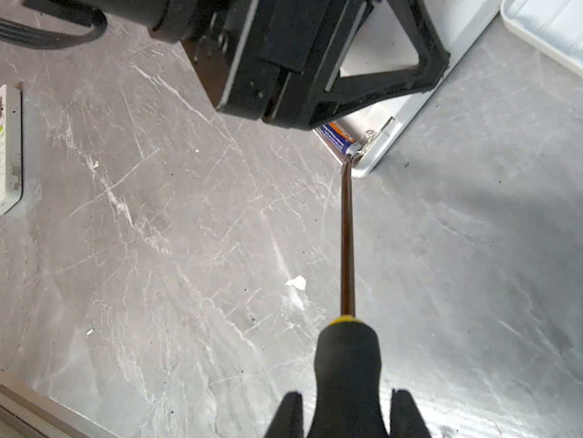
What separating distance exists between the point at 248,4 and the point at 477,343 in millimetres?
151

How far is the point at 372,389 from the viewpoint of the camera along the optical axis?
0.085 metres

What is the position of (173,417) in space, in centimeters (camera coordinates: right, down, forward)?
(-7.6, 12.5, 26.6)

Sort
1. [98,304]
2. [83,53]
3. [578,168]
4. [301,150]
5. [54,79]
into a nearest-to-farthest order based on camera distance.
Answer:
[578,168] < [301,150] < [98,304] < [83,53] < [54,79]

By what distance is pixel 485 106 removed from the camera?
0.520 ft

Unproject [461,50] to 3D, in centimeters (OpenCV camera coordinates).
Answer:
(8.0, -7.4, 15.8)

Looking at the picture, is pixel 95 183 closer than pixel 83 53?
Yes

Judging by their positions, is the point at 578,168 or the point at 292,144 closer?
the point at 578,168

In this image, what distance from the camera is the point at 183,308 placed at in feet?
0.893

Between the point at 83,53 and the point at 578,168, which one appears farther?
the point at 83,53

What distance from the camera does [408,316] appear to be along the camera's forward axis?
17.3 cm

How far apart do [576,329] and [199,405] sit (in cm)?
22.1

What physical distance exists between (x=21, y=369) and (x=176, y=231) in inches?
9.75

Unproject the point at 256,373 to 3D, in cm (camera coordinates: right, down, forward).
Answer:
(-1.8, 8.6, 22.7)

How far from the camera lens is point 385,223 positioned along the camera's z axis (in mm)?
185

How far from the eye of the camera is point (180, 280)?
27.7cm

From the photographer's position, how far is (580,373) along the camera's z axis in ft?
0.422

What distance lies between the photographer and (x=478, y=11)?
0.479ft

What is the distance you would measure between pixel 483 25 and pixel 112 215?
0.312m

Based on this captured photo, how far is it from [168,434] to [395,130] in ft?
0.788

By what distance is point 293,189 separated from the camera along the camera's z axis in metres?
0.223

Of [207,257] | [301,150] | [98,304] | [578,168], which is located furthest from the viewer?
[98,304]

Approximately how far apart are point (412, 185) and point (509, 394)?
9.6 cm
